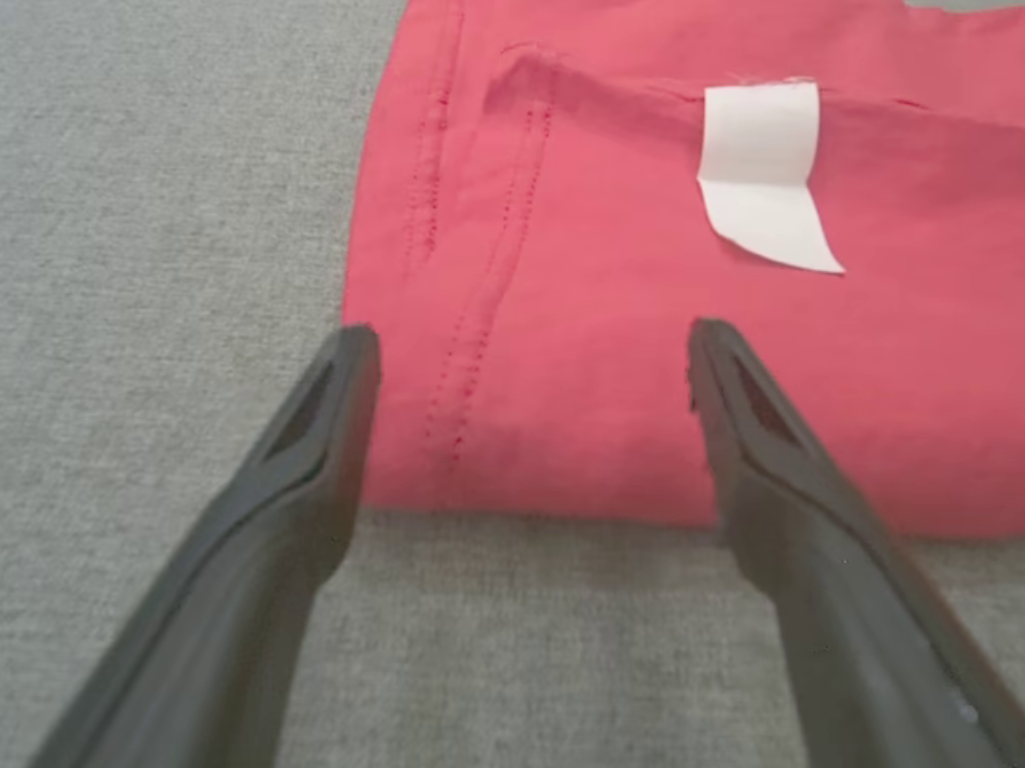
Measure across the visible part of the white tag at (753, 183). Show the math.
Actual size ≈ 2.5 cm
Opposite edges: (701, 191), (809, 175)
Size in the image = sqrt((809 - 701)^2 + (191 - 175)^2) = 109 px
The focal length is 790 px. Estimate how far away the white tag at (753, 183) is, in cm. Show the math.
Distance = focal length * actual size / size in the image = 790 * 2.5 / 109 = 18.1 cm
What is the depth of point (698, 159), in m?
0.190
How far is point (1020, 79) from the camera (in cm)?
22.8
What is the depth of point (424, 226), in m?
0.169
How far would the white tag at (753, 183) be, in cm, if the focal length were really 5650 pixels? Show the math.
Distance = focal length * actual size / size in the image = 5650 * 2.5 / 109 = 129.6 cm
